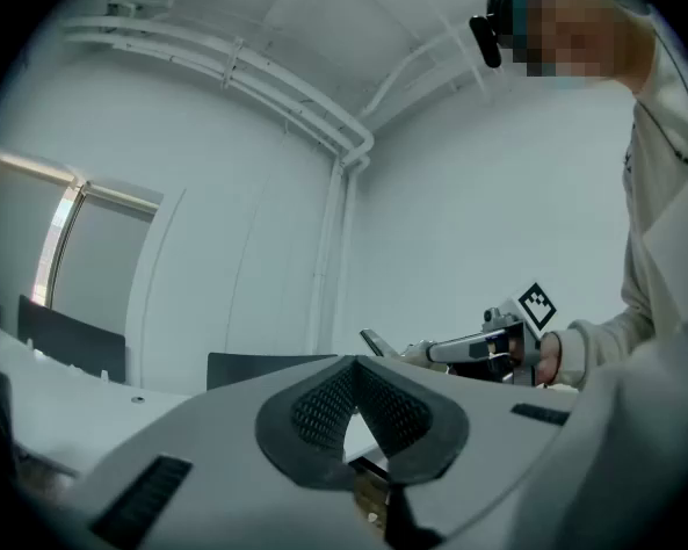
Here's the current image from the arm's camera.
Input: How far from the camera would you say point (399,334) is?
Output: That's 1.140 m.
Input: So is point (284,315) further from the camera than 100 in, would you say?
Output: no
